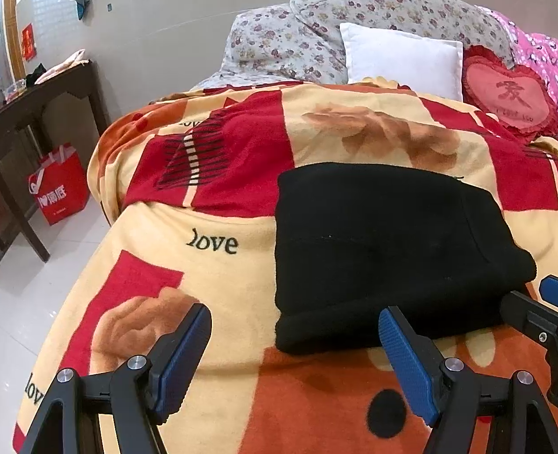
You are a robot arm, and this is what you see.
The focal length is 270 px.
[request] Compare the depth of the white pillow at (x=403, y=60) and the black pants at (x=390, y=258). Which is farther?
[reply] the white pillow
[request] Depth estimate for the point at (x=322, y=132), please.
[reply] 29.7 cm
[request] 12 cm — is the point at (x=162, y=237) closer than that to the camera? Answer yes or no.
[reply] no
